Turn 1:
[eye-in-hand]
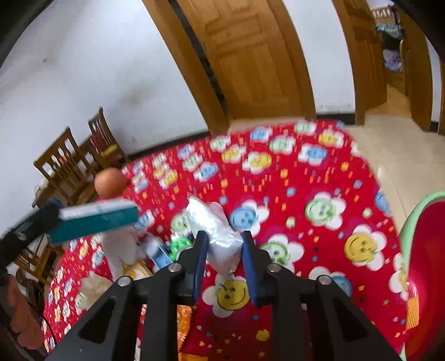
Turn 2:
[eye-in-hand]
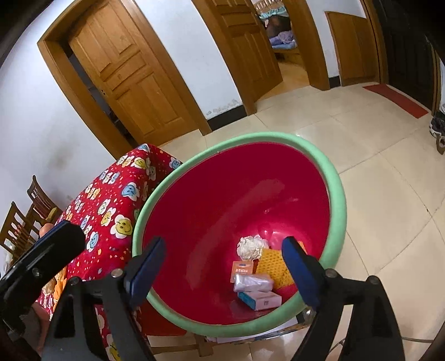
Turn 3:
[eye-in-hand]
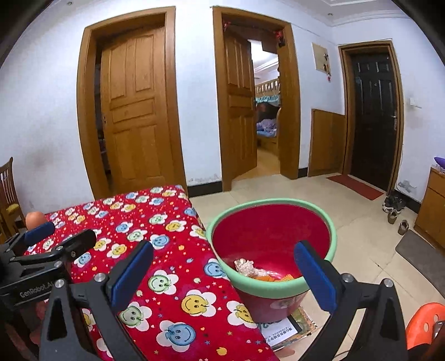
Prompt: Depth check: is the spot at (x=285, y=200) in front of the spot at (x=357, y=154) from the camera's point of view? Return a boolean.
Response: True

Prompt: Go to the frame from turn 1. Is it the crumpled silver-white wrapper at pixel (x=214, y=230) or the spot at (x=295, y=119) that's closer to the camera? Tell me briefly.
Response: The crumpled silver-white wrapper at pixel (x=214, y=230) is closer to the camera.

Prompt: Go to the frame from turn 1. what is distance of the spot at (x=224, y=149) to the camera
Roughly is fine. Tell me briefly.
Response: Close to 0.27 meters.

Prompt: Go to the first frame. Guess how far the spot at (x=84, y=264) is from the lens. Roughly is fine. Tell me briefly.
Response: Close to 0.20 meters.

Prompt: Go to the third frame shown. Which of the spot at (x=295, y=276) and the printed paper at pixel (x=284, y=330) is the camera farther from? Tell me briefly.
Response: The spot at (x=295, y=276) lies farther out.

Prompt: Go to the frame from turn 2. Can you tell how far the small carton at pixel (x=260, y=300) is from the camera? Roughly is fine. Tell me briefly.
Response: 0.24 meters from the camera.

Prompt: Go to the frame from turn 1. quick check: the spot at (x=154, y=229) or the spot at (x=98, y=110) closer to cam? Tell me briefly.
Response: That's the spot at (x=154, y=229).

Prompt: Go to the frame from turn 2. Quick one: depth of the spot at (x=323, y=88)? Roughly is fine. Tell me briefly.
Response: Roughly 1.28 meters.

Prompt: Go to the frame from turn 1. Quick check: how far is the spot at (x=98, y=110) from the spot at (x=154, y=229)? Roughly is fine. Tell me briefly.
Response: Approximately 1.88 meters.

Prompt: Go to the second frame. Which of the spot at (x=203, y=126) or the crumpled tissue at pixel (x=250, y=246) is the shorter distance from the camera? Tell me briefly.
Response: Going with the crumpled tissue at pixel (x=250, y=246).

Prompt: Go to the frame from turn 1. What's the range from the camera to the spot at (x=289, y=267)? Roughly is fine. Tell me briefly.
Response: About 0.11 meters from the camera.

